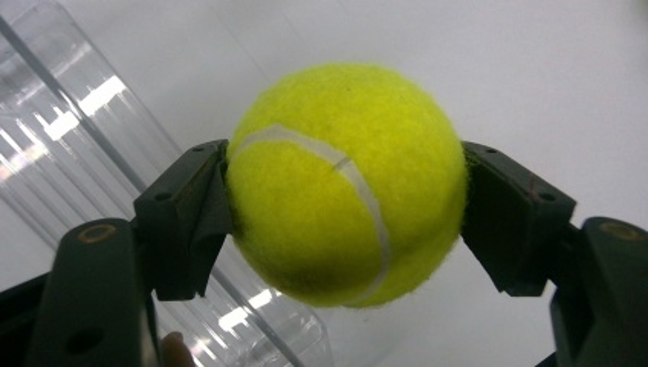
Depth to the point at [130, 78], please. 7.2 in
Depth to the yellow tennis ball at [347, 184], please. 2.4 in
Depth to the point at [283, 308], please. 8.4 in
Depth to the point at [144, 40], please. 7.1 in
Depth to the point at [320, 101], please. 2.6 in
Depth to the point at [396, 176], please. 2.4 in
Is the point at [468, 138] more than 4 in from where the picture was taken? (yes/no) yes
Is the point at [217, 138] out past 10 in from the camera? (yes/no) no
